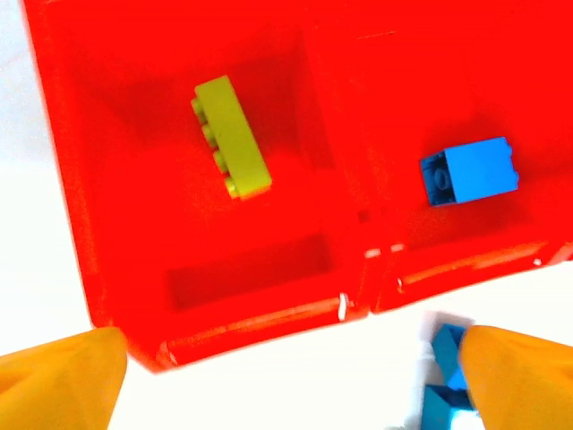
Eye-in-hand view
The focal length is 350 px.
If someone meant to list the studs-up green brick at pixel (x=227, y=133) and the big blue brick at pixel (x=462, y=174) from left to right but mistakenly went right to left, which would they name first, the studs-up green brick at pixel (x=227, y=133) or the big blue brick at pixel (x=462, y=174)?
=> the big blue brick
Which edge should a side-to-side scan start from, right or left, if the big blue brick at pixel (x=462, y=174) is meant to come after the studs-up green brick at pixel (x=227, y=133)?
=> left
